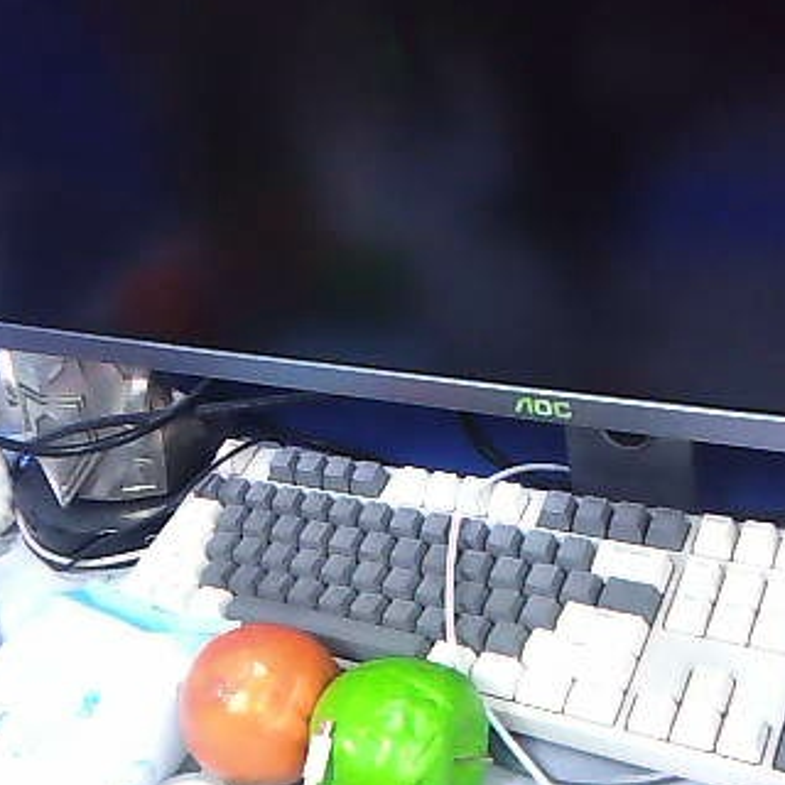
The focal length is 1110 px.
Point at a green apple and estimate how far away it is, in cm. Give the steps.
Position in the image: (410, 727)
Endpoints: (316, 717), (487, 748)
Size in the image = √((487 - 316)² + (748 - 717)²) = 174 px
Actual size ≈ 7.6 cm
Distance from the camera = focal length · actual size / size in the image = 1110 · 7.6 / 174 = 48.5 cm
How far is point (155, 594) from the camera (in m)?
0.614
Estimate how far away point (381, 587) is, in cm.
57.5
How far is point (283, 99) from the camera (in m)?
0.402
